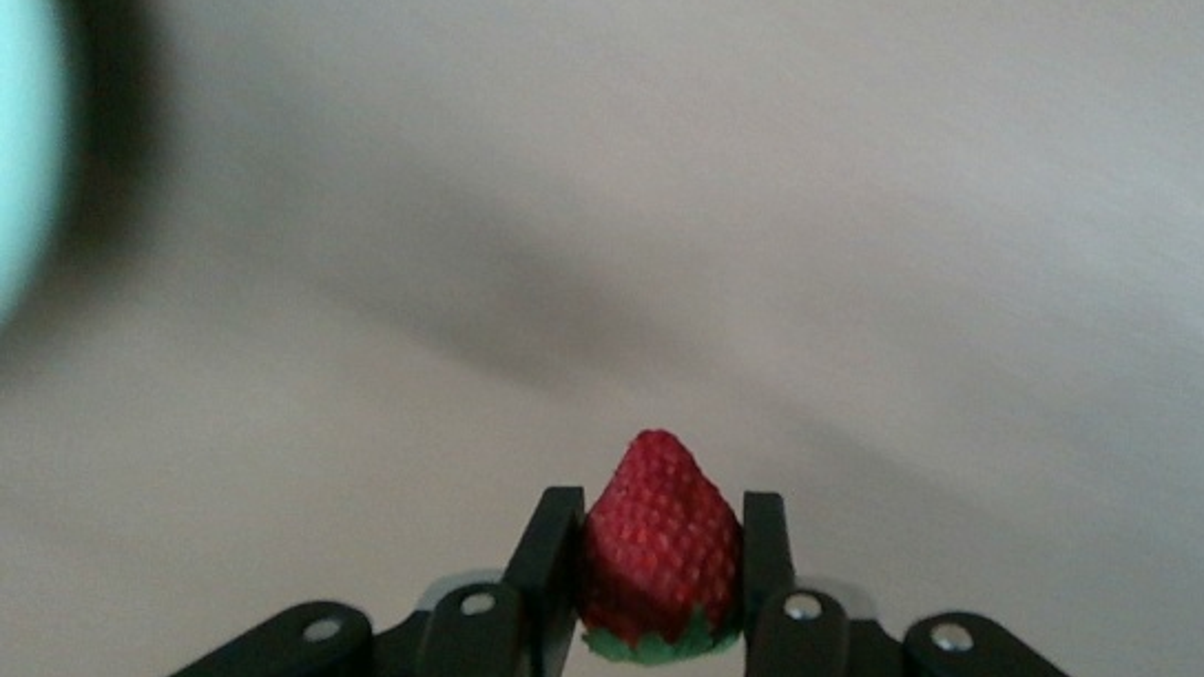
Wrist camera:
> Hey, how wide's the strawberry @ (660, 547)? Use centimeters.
Measured across, the strawberry @ (660, 547) comes to 2.6cm.
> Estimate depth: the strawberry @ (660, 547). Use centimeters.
Relative to the camera, the strawberry @ (660, 547) sits at a depth of 13.5cm.
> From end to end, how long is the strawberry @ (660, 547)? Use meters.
The length of the strawberry @ (660, 547) is about 0.037m.
